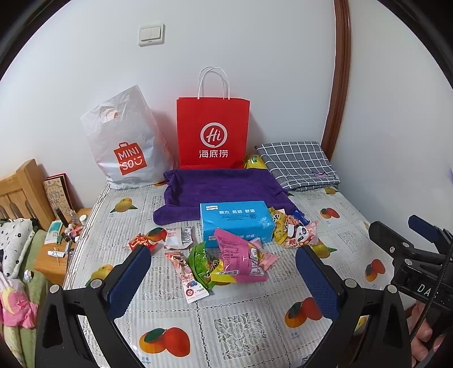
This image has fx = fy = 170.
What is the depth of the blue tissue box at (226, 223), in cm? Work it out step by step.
True span ≈ 15.1 cm
Endpoints: (201, 226), (272, 219)
Span in pixels = sqrt((272 - 201)^2 + (226 - 219)^2) = 71 px
Distance from the camera = focal length * true span / span in pixels = 170 * 15.1 / 71 = 36.2 cm
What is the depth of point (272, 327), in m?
0.222
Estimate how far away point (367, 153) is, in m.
0.534
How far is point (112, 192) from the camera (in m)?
0.503
